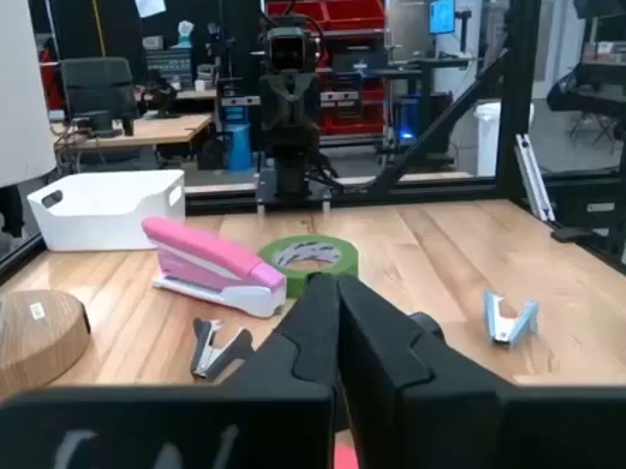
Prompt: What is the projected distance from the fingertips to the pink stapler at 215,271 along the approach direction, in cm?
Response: 32.9 cm.

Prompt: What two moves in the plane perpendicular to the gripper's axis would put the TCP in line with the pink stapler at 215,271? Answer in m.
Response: 0.095 m to the left and 0.157 m down.

